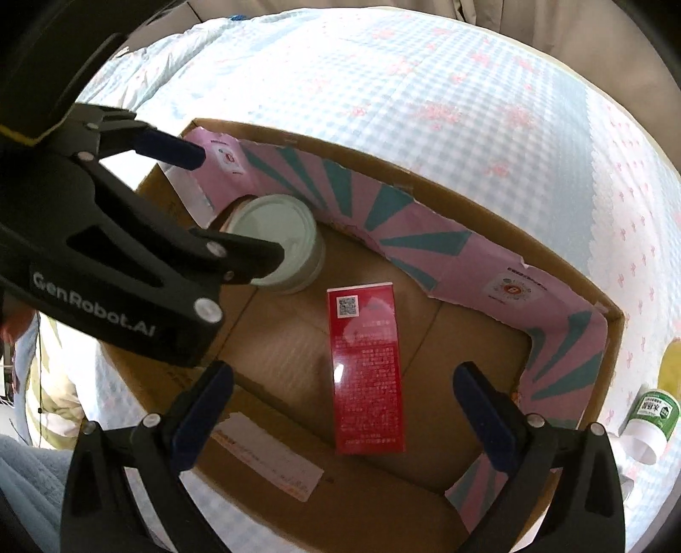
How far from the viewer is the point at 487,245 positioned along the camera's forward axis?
0.10 m

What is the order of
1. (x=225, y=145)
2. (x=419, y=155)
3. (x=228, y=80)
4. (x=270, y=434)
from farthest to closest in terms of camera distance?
1. (x=228, y=80)
2. (x=419, y=155)
3. (x=225, y=145)
4. (x=270, y=434)

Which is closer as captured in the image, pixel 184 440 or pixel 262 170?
pixel 184 440

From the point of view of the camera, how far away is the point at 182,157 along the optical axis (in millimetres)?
131

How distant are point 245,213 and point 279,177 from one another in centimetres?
3.5

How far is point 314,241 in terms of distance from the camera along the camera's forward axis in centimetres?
15.9

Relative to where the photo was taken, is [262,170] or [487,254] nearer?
[487,254]

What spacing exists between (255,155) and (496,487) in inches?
10.20

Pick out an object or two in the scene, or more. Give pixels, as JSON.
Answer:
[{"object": "cardboard box", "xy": [613, 323]}]

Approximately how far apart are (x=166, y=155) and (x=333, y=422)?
8.21 inches

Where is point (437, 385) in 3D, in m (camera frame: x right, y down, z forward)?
(0.064, 0.063, 0.156)

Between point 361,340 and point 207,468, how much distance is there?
10.6 centimetres

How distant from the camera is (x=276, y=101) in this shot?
0.856 ft

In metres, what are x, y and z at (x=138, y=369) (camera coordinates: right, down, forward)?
(-0.116, 0.046, 0.111)

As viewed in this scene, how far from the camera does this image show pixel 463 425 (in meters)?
0.15

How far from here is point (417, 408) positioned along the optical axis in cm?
15.5

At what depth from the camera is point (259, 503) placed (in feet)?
0.28

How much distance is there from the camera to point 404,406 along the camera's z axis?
0.16 meters
